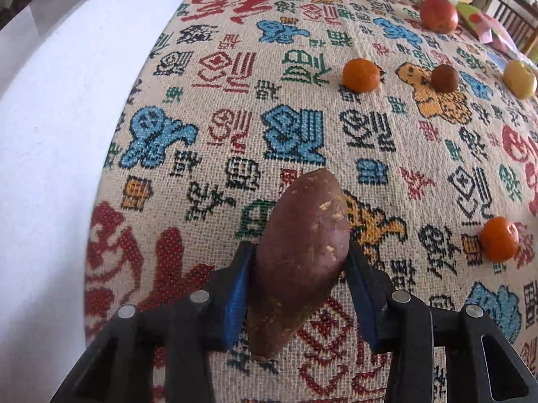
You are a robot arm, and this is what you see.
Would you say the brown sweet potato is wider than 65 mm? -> No.
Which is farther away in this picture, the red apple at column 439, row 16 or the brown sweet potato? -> The red apple.
